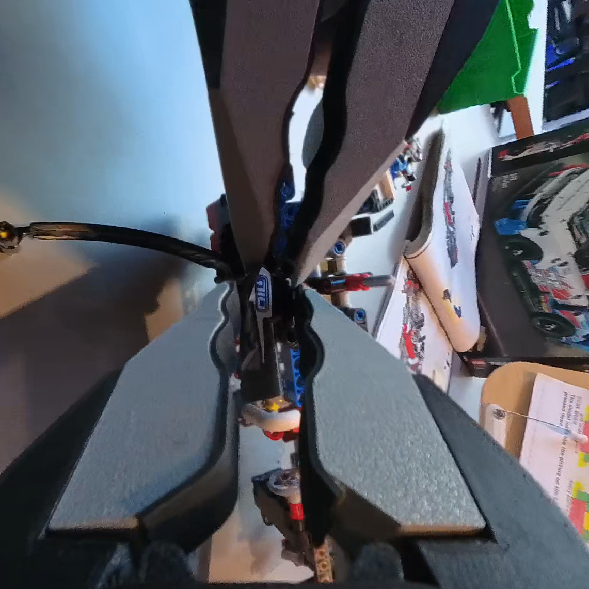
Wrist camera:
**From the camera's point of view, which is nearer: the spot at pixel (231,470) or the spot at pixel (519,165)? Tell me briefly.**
the spot at pixel (231,470)

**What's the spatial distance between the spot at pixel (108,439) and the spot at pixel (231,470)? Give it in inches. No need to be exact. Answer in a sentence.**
I'd say 1in.

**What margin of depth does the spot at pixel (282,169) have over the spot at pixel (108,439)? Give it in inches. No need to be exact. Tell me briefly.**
2in behind.

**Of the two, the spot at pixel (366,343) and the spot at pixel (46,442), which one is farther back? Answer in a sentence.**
I think the spot at pixel (366,343).

